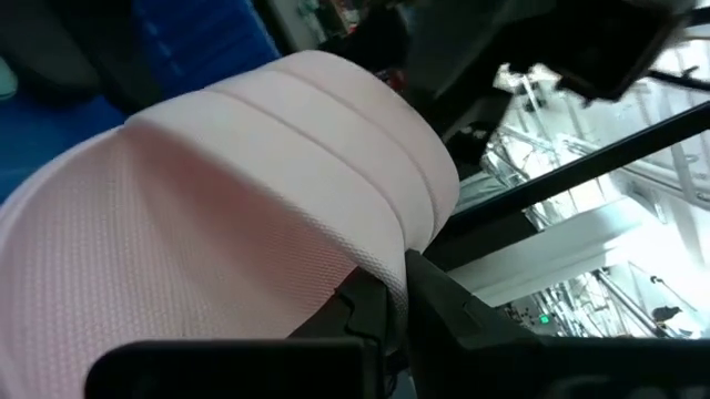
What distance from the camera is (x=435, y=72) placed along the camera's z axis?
0.419 feet

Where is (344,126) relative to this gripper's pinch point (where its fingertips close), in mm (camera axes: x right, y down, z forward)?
(-14, -42, 0)

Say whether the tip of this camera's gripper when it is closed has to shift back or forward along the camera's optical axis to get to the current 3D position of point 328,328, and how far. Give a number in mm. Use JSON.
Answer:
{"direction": "back", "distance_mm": 48}

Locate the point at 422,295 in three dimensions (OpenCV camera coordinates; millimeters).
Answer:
(13, 20, 76)

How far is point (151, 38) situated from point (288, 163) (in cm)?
55.8

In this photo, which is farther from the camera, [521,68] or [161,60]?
[161,60]

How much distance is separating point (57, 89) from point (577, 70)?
47.3cm

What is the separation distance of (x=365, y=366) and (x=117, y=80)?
0.549 meters

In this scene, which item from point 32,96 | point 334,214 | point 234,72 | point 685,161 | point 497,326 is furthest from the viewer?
point 685,161

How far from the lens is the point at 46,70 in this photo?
0.365 m

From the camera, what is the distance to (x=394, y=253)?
3.77 inches

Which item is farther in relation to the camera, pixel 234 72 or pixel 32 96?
pixel 234 72

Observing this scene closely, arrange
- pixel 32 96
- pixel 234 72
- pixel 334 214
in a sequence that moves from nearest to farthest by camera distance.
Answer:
pixel 334 214
pixel 32 96
pixel 234 72

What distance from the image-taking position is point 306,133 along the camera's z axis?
103 mm

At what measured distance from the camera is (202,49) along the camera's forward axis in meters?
0.512

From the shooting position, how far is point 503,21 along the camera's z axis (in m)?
0.133

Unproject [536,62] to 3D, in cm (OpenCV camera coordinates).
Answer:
(8.8, -7.0, 17.7)

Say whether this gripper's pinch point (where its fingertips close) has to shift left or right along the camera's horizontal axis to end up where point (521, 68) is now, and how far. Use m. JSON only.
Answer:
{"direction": "right", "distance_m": 0.073}

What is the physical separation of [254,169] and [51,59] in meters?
0.438

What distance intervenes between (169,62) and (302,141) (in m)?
0.535

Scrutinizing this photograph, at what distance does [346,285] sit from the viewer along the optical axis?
0.262 ft

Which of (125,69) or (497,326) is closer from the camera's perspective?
(497,326)

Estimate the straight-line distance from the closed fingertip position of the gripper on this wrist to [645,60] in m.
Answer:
0.151

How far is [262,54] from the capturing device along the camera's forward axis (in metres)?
0.507

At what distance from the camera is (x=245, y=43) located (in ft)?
1.650

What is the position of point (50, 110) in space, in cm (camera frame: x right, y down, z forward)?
(-33.6, -10.1, 38.8)

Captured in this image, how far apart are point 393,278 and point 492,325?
29 millimetres
